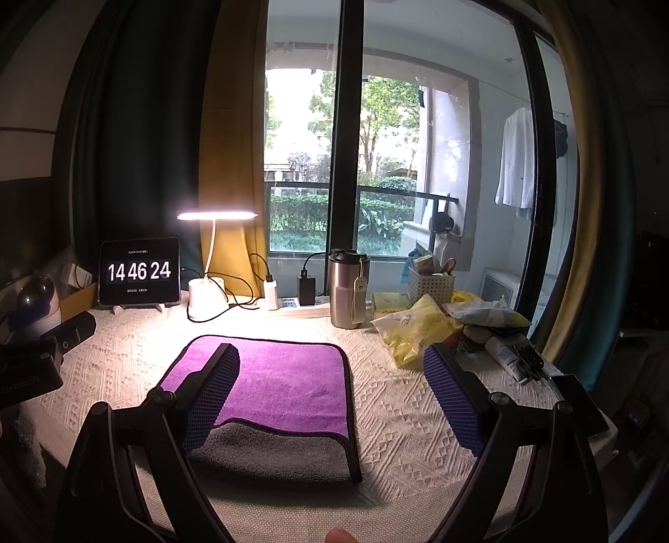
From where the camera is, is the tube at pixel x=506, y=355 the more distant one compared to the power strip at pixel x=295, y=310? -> no
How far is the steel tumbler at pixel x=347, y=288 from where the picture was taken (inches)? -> 21.0 inches
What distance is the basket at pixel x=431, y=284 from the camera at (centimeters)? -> 57.6 centimeters
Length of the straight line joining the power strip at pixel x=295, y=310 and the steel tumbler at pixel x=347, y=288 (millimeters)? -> 143 millimeters
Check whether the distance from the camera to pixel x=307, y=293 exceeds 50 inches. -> no
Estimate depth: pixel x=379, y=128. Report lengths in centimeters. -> 220.0 centimeters
